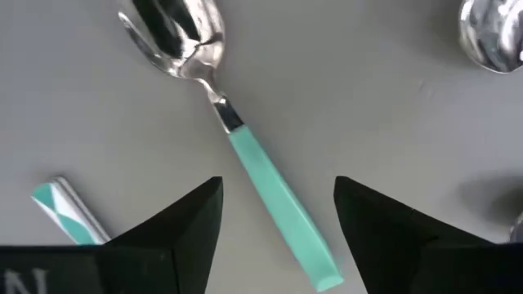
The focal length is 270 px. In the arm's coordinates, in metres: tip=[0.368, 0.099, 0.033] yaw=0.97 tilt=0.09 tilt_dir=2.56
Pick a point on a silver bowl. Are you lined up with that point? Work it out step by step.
Silver bowl: at (490, 37)
Going straight down, the gripper lands at: (280, 163)
Error right in the image ≈ 0.080 m
Error up in the image ≈ 0.061 m
Image right, in the arm's axes = (cos(yaw), sin(yaw)) = (cos(0.97), sin(0.97)) = (0.565, 0.825)
Image up, in the arm's axes = (-sin(yaw), cos(yaw)) = (-0.825, 0.565)
Move = error right × image right + error up × image up = 0.080 × (0.565, 0.825) + 0.061 × (-0.825, 0.565) = (-0.005, 0.100) m
Goal = tip + move = (0.368, 0.099) + (-0.005, 0.100) = (0.363, 0.199) m
Distance to move = √((-0.005)² + 0.100²) = 0.100 m
Lined up (within 0.02 m)? 0.100 ≥ 0.02, so no
